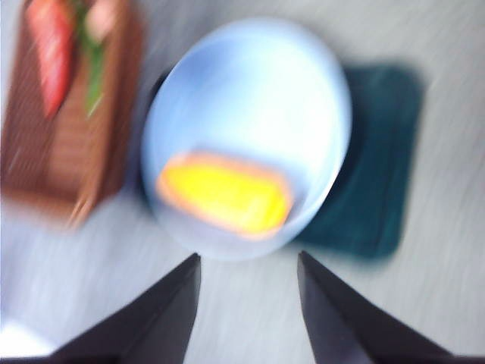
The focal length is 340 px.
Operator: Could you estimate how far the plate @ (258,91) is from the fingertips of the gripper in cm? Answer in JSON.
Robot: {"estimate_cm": 22.3}
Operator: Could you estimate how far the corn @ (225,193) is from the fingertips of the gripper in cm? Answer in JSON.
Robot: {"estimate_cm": 15.4}
